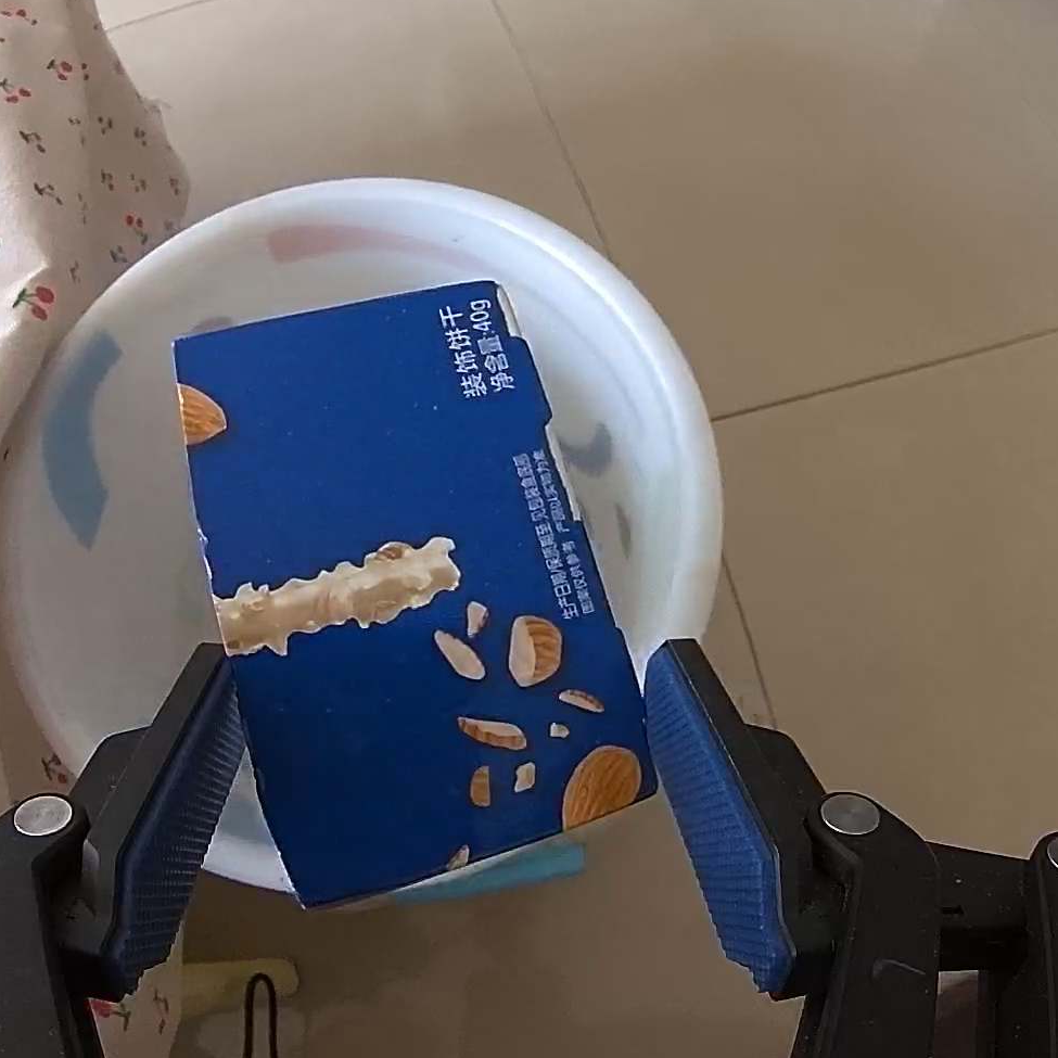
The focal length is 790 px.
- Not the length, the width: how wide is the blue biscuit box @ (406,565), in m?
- ~0.057m
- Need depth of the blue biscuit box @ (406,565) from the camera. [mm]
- ~115mm
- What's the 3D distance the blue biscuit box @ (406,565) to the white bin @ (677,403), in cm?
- ~9.6cm
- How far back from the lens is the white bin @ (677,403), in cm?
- ~18.5cm
